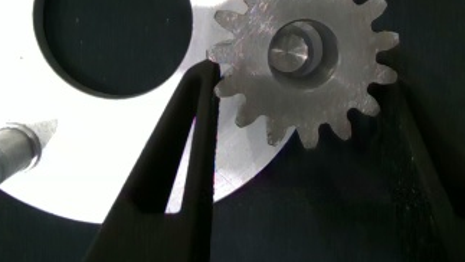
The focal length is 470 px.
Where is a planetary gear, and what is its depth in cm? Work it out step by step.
Position in the image: (295, 59)
Opposite edges: (210, 49), (376, 55)
Size in the image = √((376 − 210)² + (55 − 49)²) = 166 px
Real size ≈ 3.8 cm
Distance = focal length × real size ÷ size in the image = 470 × 3.8 ÷ 166 = 10.8 cm
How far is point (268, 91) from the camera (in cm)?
10.7
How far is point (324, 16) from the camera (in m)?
0.105
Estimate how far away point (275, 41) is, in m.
0.111
